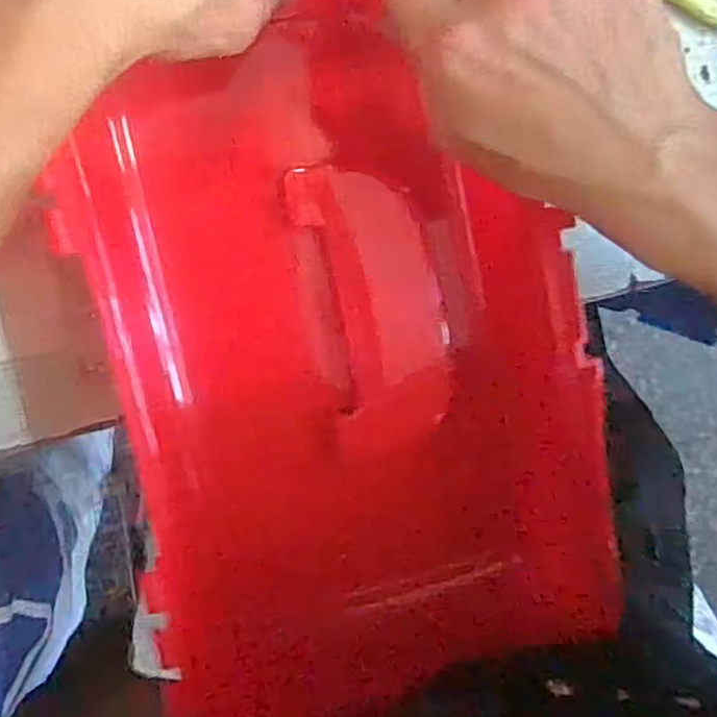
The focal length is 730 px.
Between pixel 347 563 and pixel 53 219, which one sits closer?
pixel 53 219

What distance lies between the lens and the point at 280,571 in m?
0.382

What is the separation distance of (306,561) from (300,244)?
16.1cm

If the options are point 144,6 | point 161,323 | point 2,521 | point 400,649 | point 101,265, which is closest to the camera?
point 144,6

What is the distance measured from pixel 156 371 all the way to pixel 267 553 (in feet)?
0.352

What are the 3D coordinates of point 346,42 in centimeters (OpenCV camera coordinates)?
(-0.6, -15.6, 34.2)

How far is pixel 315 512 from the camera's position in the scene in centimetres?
39.0

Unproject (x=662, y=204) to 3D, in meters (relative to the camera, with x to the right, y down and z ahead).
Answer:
(0.100, -0.052, 0.250)

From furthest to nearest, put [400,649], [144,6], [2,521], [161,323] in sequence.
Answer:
[2,521], [400,649], [161,323], [144,6]

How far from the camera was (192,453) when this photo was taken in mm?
371

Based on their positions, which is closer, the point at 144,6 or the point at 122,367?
the point at 144,6

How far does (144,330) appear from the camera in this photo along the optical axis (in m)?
0.346

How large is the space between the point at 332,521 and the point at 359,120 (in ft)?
0.678

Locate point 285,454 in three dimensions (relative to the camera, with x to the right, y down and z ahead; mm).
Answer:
(-40, 48, 387)

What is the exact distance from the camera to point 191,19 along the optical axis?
23.7 centimetres

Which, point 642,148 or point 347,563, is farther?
point 347,563

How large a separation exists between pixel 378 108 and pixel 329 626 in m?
0.260

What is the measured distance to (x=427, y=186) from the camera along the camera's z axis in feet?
1.210

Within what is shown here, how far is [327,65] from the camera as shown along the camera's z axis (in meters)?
0.349

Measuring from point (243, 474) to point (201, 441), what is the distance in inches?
1.09

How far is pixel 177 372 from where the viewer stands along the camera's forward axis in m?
0.360

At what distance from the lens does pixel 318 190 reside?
14.62 inches

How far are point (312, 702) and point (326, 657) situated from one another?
20mm
